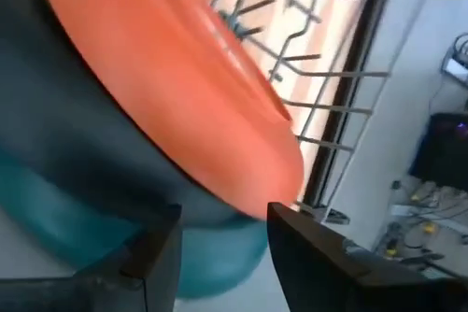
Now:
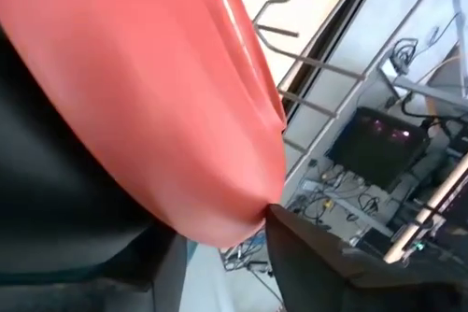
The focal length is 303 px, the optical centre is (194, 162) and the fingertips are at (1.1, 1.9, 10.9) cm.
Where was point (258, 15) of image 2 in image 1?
[282, 50]
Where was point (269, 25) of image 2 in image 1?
[293, 55]
